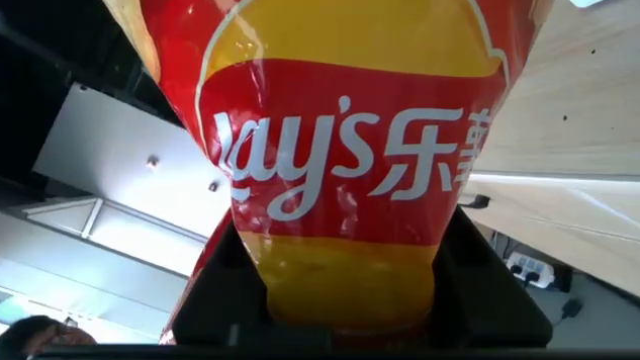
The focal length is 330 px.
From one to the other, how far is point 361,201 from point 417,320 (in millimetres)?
33

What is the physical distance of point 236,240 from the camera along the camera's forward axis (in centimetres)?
8.8

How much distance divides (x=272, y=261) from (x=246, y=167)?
0.02 metres

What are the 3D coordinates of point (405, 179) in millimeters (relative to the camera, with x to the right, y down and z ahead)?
(17, 0, 64)

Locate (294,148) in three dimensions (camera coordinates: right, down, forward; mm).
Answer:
(-5, -6, 62)

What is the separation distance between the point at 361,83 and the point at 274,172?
0.90 inches

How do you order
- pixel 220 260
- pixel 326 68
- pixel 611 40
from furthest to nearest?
pixel 611 40 → pixel 220 260 → pixel 326 68

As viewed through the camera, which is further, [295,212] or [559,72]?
[559,72]

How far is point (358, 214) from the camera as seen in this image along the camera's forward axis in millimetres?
64

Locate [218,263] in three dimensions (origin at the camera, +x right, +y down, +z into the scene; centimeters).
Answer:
(-2.5, 2.0, 8.1)

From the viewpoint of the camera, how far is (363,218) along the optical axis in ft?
0.21

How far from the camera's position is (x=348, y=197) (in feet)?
0.21

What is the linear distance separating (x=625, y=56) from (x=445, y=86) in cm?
27.2

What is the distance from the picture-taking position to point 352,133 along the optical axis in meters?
0.06

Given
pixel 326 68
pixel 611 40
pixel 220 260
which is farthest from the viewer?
pixel 611 40

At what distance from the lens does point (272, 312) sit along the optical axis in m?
0.07

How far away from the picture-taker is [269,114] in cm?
6.1

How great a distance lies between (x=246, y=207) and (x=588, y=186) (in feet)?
0.85

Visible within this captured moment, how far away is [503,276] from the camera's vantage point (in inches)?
3.03

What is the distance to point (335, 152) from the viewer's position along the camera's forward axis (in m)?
0.06

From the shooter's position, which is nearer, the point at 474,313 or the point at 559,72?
the point at 474,313

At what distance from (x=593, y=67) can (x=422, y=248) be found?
289 millimetres

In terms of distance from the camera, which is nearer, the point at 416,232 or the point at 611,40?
the point at 416,232
